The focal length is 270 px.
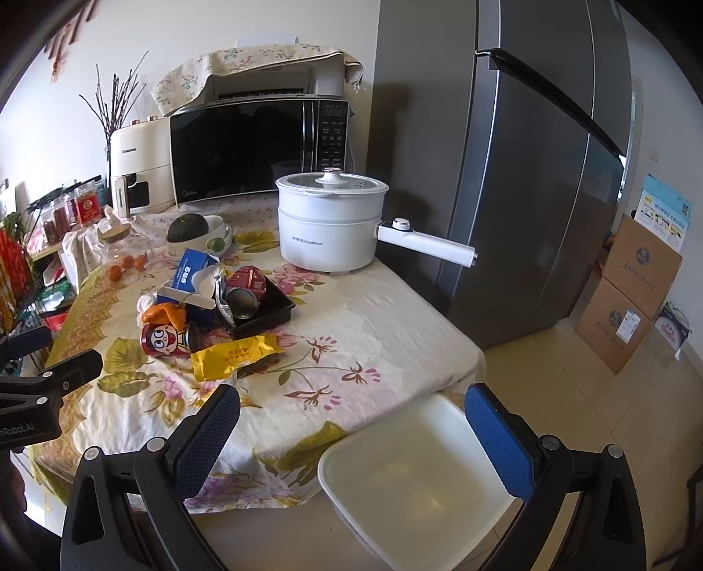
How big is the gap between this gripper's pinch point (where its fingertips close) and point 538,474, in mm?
93

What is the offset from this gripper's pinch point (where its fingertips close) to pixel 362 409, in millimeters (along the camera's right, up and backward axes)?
(10, -81, -174)

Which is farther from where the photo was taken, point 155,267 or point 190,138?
point 155,267

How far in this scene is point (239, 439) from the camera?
9.94 inches

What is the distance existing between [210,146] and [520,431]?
0.718m

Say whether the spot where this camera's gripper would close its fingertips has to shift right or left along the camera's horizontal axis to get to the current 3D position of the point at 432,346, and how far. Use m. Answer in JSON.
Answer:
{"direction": "right", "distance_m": 0.119}

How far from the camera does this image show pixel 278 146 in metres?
0.556

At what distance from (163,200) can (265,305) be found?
53.7 cm

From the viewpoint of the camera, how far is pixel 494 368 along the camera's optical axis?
75.7 centimetres

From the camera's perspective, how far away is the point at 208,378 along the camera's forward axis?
0.292 metres

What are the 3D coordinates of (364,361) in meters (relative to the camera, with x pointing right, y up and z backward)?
(0.014, -0.072, -0.367)

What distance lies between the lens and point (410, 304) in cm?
48.7

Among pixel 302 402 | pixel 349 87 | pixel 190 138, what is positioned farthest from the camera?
pixel 349 87

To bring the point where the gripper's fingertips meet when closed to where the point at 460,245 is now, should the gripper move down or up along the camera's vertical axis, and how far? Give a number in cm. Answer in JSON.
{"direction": "up", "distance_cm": 15.9}

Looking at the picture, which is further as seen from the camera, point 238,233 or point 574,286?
point 574,286

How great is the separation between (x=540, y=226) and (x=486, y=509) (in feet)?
2.094

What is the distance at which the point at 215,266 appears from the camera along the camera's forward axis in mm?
395

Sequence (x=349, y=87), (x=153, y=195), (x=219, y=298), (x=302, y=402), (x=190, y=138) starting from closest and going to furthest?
(x=302, y=402), (x=219, y=298), (x=190, y=138), (x=349, y=87), (x=153, y=195)

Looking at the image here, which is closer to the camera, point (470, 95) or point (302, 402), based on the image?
point (302, 402)

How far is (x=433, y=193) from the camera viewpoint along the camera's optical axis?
22.87 inches

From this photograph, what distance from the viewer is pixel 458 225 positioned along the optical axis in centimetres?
52.2

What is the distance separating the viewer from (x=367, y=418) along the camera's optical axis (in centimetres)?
29.7

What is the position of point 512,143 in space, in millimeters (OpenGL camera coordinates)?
(309, 320, -386)

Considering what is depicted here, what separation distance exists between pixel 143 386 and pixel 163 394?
42 millimetres

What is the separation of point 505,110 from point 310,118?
0.436 meters

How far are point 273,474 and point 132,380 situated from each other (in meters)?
0.244

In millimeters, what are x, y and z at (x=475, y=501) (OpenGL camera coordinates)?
(204, -323, -335)
